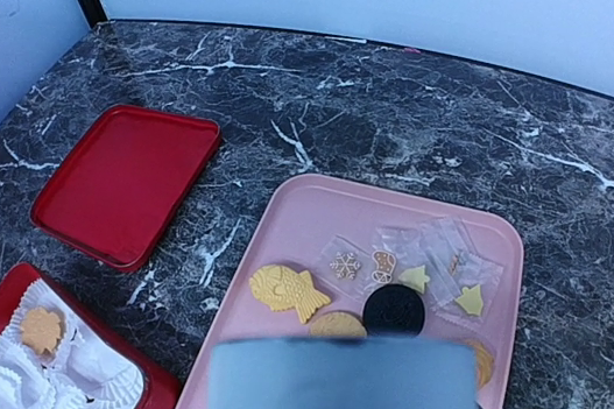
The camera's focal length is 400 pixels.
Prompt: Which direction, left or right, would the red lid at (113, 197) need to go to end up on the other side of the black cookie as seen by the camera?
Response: right

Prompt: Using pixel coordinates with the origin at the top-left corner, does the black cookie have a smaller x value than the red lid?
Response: no

